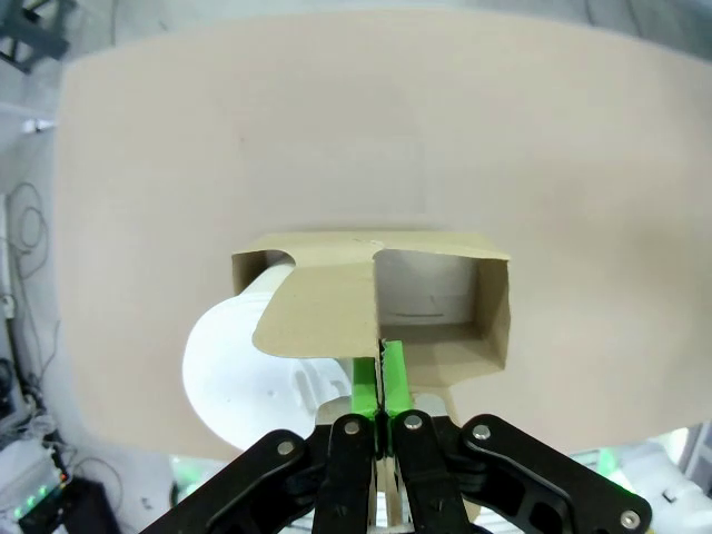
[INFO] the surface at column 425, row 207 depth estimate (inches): 17.9
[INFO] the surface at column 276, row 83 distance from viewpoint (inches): 17.7
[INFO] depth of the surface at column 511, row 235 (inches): 17.8
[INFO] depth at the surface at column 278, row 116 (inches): 17.8
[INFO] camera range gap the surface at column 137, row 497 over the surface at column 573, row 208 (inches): 42.8
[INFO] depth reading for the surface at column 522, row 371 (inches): 18.5
